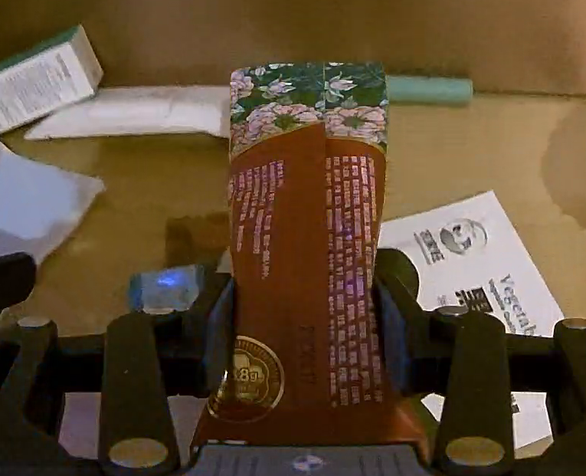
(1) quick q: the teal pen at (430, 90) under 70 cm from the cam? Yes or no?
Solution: Yes.
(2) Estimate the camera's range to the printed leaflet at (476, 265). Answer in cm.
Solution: Roughly 22.2 cm from the viewpoint.
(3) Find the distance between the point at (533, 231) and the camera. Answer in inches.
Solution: Its depth is about 9.2 in.
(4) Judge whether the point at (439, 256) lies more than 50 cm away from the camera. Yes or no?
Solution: No.
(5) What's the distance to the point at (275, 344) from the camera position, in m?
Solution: It's about 0.120 m away.
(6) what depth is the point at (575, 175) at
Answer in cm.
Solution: The camera is 24.9 cm from the point at (575, 175).
